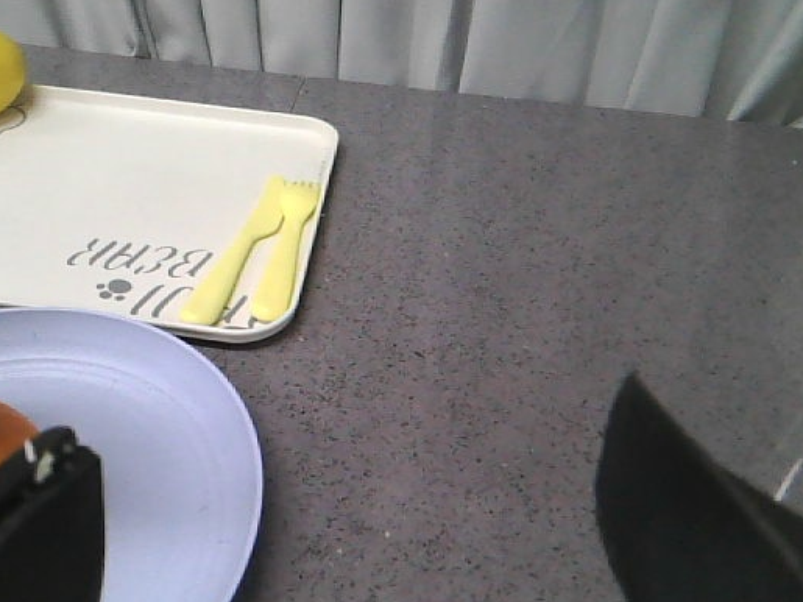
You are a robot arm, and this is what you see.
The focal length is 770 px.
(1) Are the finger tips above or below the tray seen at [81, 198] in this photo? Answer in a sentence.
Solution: The finger tips appear below the tray seen at [81, 198] in the photo.
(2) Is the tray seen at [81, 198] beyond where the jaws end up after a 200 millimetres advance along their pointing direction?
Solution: Yep
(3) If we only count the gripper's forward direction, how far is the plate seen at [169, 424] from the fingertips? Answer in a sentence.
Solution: For the fingertips to be even with the plate seen at [169, 424], the arm must advance 213 millimetres.
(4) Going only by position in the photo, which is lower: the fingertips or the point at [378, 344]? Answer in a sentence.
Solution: In the photo, the fingertips appear lower than the point at [378, 344].
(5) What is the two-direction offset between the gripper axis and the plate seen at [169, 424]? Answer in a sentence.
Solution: In the end effector's frame, pointing the fingers straight at the plate seen at [169, 424] calls for a shift of 79 millimetres to the left and 125 millimetres down.
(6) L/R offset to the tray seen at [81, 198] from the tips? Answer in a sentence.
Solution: The side-to-side move that centers the gripper on the tray seen at [81, 198] is 174 millimetres to the left.
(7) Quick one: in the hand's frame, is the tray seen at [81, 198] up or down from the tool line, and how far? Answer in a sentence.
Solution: The TCP, moving up or down in the tool frame to center on the tray seen at [81, 198], needs to go 70 millimetres down.
